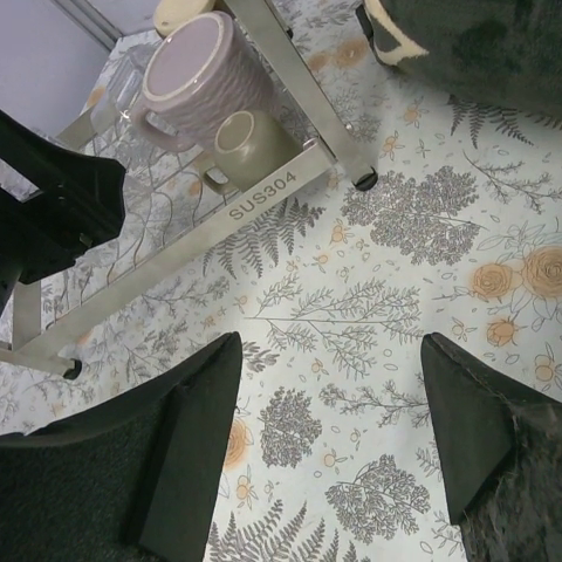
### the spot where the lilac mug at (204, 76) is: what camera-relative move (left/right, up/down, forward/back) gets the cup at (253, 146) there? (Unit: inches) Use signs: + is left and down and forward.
1.5, -2.2, 0.1

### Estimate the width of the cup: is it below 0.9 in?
no

